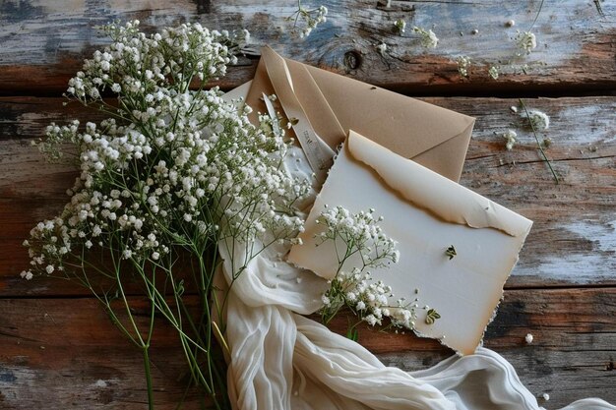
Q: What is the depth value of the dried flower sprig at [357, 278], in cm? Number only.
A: 91.6
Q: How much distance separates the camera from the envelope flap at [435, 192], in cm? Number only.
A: 95.1
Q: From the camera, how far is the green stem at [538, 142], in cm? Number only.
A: 100.1
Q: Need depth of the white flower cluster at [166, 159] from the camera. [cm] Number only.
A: 88.9
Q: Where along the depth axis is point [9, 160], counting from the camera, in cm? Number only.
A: 95.6
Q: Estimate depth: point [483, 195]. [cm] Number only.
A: 98.5
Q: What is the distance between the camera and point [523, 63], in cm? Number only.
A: 101.2
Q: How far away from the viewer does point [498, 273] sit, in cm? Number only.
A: 95.2
